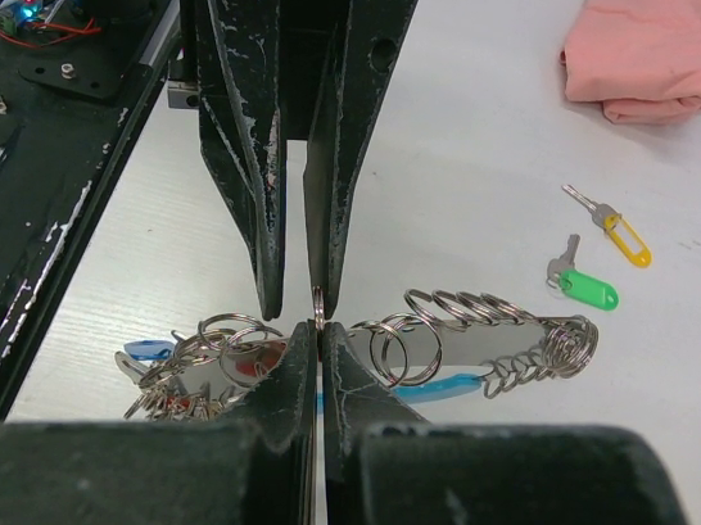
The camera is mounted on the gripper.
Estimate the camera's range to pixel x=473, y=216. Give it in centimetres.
38.8 centimetres
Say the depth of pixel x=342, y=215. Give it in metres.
0.148 metres
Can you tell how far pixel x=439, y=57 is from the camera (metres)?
0.465 metres
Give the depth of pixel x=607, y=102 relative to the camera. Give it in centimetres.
46.5 centimetres
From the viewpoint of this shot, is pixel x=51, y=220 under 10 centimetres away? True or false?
False
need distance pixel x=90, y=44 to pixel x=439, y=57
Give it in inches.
11.6 inches
